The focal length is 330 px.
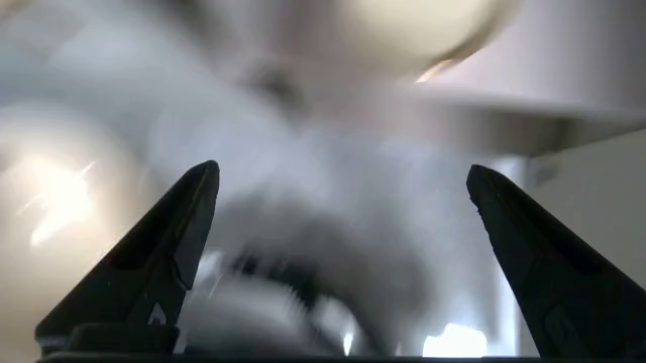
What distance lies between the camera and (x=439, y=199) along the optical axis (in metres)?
0.708

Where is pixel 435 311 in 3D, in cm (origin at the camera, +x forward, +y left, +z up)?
(71.4, -24.7, -28.3)

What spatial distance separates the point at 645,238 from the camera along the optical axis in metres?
0.298

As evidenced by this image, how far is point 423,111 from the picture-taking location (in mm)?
621

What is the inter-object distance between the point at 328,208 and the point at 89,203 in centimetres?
54.3

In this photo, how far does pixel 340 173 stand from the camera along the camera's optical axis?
2.461 feet

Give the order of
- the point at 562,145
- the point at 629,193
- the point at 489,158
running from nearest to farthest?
the point at 629,193, the point at 562,145, the point at 489,158

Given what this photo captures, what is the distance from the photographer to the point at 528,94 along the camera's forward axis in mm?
303

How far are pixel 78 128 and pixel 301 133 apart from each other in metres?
0.511

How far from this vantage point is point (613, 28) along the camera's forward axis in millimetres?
290

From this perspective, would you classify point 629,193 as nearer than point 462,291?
Yes

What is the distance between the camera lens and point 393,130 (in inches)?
25.16

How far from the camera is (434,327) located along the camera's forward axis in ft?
2.343

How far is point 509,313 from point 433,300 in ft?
0.495

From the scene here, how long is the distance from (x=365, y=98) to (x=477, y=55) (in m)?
0.344

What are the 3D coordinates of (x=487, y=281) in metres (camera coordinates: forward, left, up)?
(0.689, -0.347, -0.212)

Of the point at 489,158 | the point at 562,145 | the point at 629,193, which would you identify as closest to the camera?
the point at 629,193

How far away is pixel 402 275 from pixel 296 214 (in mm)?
275

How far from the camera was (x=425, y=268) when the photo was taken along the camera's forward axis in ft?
2.350

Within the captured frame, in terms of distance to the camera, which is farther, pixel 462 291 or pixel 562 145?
pixel 462 291

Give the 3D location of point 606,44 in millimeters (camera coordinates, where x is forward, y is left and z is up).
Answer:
(290, -252, 121)

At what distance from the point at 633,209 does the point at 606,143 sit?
81mm
